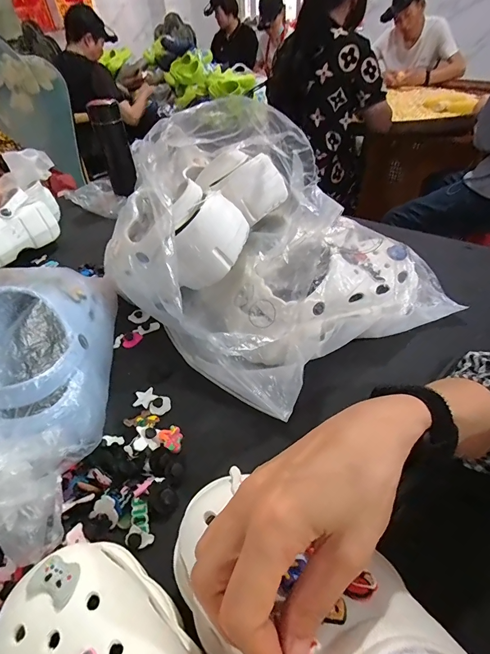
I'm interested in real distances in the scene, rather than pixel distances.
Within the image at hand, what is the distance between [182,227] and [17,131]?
1.176 m

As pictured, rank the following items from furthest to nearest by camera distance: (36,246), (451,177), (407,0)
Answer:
(407,0) > (451,177) > (36,246)

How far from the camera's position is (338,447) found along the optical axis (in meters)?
0.179

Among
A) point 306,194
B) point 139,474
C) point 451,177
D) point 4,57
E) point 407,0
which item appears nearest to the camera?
point 139,474

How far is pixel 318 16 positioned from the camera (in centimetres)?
113.0

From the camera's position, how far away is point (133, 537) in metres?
0.288

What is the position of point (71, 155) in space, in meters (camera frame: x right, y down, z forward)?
(-0.640, -0.632, 1.284)

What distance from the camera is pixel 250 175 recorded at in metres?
0.411

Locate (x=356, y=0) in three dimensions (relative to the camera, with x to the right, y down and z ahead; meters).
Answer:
(0.354, -1.030, 1.101)

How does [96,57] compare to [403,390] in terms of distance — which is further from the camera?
[96,57]

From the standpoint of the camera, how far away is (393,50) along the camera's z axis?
2109 millimetres

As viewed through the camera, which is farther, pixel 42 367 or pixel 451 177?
pixel 451 177

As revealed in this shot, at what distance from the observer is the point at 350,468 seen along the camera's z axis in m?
0.171

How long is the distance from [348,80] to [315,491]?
137.2 centimetres

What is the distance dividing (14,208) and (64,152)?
2.737 feet

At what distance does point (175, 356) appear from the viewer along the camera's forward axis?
1.420 ft

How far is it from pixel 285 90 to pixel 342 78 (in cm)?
21.7

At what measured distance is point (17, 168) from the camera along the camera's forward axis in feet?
2.091

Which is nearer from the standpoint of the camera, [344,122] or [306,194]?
[306,194]

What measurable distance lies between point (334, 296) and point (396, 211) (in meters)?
1.258

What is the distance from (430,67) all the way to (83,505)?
2.929 meters

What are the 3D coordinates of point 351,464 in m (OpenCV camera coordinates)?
(0.053, 0.068, 0.172)

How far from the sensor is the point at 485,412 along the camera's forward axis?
0.843 ft
